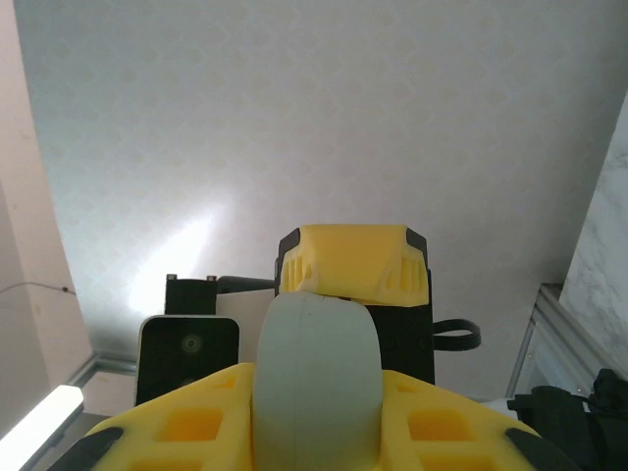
> distance camera the surface at (574, 271)
[centimeters]
60.8
> Does the surface at (110, 66) appear deeper in the image than the surface at (390, 310)? Write 1 for yes and 0 for no.
1
> Estimate the true distance between the surface at (439, 239) and the surface at (283, 78). [centimeters]
38.5
> What depth does the camera see the surface at (369, 321) at (centimeters)?
8.7
> I want to know how far the surface at (439, 239) is from the camera. [centimeters]
69.3
> Looking at this photo, what's the depth of the surface at (304, 61) (centimeters)?
60.8
> What's the distance from my viewpoint to the surface at (283, 78) (centimeters)?
61.9
> How far is the surface at (574, 271) located from the surface at (304, 61) (centimeters)?
54.1
